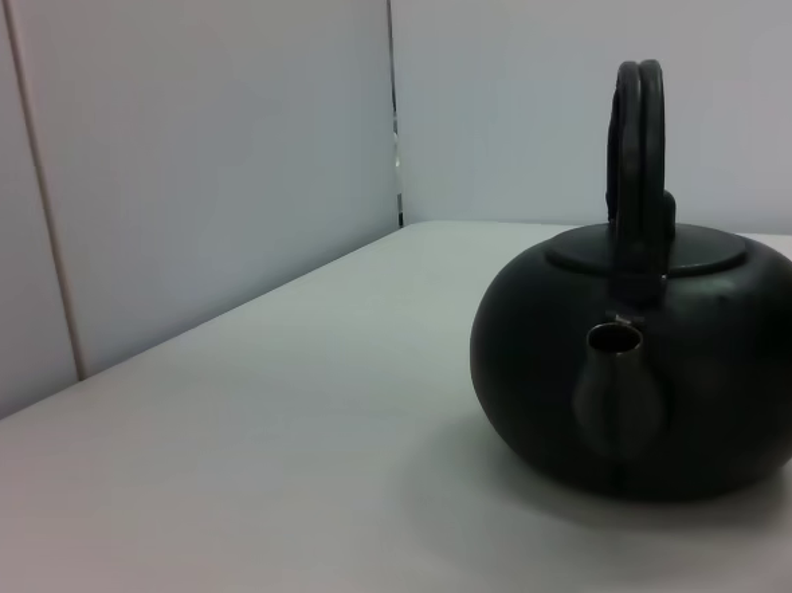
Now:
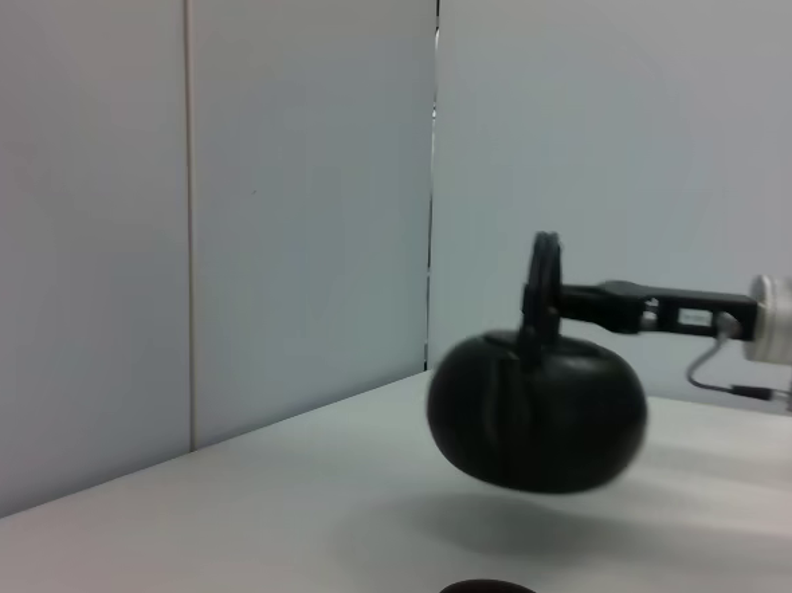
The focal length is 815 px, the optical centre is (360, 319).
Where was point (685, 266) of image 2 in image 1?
[737, 51]
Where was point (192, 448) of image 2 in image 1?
[81, 376]
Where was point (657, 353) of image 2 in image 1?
[700, 175]
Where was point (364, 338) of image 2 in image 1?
[317, 196]
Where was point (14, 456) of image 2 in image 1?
out of view
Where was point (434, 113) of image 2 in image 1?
out of view
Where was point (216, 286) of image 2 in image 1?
[78, 140]
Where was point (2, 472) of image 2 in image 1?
out of view
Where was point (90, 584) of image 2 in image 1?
out of view
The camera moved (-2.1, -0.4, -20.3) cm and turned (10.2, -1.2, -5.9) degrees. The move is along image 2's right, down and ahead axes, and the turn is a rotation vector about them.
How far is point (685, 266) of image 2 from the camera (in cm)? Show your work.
Same point in image 1: (737, 51)
Lens distortion: small
With the camera's turn undone = (737, 51) rotated by (-10.2, 1.2, 5.9) degrees = (761, 242)
Disparity in x = 761 - 685 = 76 px
Pixels from centre = 761 - 360 = 401 px
Depth = (focal length * move right - pixels from centre * move ahead) / disparity = (815 * (-2.1) - 401 * (-20.3)) / 76 = (-1711.5 - (-8140.3)) / 76 = 6428.8 / 76 = 84.6 cm
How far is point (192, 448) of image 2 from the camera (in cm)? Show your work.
Same point in image 1: (81, 376)
Lens distortion: small
With the camera's turn undone = (81, 376) rotated by (-10.2, 1.2, 5.9) degrees = (81, 495)
Disparity in x = 81 - 192 = -111 px
Pixels from centre = 81 - 360 = -279 px
Depth = (focal length * move right - pixels from centre * move ahead) / disparity = (815 * (-2.1) - (-279) * (-20.3)) / (-111) = (-1711.5 - 5663.7) / (-111) = -7375.2 / (-111) = 66.4 cm
